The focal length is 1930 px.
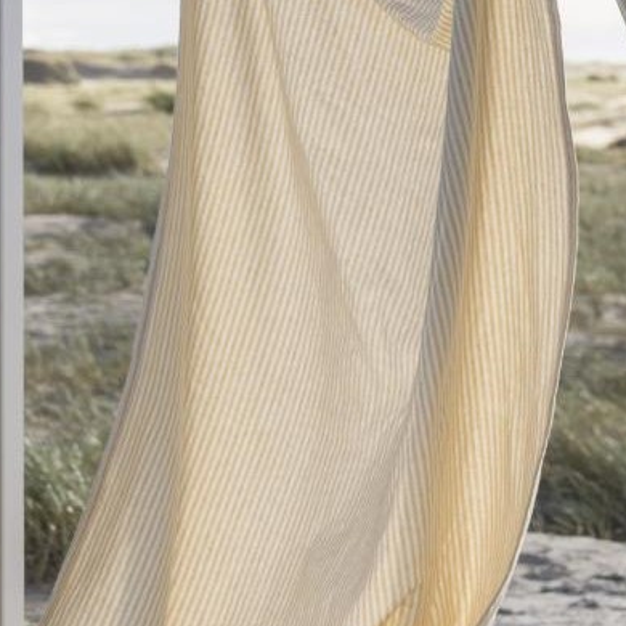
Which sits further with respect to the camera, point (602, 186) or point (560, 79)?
point (602, 186)

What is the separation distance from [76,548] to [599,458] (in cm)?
561

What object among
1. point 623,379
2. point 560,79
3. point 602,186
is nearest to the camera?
point 560,79

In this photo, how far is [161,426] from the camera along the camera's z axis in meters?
2.78

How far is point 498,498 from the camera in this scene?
2.66m

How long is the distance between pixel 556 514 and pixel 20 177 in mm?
5227

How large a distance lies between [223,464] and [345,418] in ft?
0.65

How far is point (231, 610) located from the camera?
9.20ft

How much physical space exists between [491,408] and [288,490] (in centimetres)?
36

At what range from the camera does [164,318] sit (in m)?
2.79

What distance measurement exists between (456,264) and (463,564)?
0.43 meters

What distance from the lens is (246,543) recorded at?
282cm

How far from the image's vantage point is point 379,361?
2.88 meters

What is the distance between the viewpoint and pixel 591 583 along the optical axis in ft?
22.4

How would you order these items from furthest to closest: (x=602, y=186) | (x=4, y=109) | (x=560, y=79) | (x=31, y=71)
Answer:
(x=31, y=71) → (x=602, y=186) → (x=4, y=109) → (x=560, y=79)

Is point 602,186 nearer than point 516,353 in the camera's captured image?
No

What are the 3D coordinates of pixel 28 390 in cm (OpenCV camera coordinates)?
(-155, 43, 1069)

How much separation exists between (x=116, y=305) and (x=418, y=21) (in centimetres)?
1088

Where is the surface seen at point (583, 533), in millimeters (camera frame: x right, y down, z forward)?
(1105, 904, 7822)

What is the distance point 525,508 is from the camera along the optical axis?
2608mm

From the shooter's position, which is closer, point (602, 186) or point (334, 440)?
point (334, 440)

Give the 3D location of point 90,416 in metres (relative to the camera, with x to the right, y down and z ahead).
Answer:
(-1.03, 0.48, 9.08)

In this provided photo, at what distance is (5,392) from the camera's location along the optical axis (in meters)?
3.09
